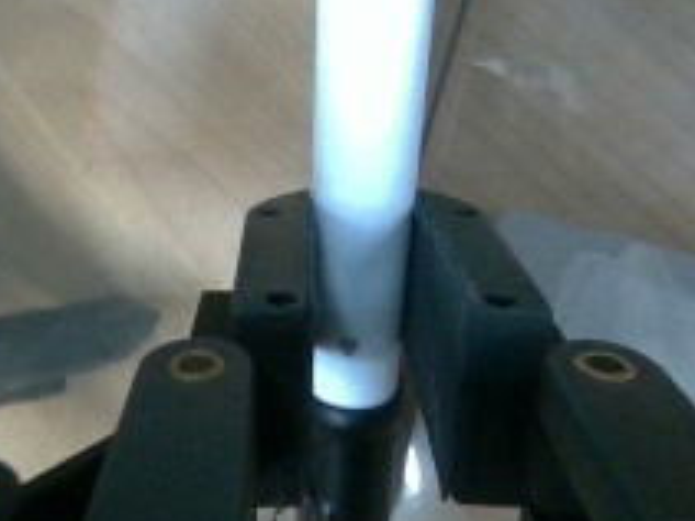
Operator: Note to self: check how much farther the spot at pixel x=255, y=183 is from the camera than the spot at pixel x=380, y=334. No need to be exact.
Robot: 43 millimeters
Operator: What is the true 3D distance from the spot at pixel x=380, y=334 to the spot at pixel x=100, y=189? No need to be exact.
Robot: 81 millimeters
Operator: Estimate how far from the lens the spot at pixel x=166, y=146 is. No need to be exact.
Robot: 147 millimeters
